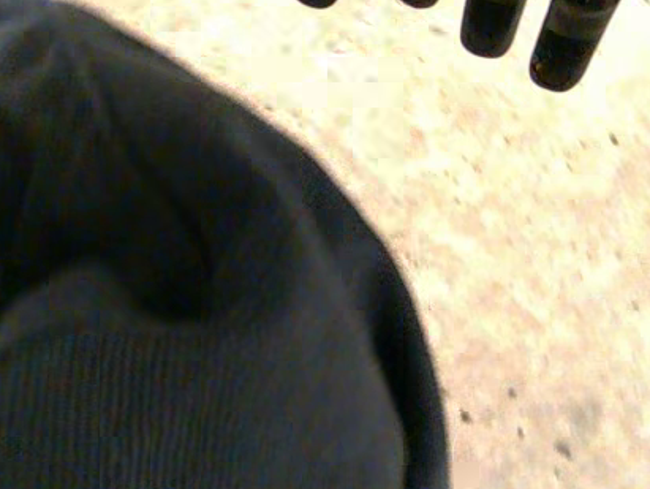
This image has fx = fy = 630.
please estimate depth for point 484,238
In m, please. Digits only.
0.522
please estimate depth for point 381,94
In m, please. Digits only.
0.560
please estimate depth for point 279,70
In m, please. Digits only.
0.573
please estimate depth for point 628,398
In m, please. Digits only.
0.483
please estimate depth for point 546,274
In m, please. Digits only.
0.511
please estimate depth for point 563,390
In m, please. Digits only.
0.488
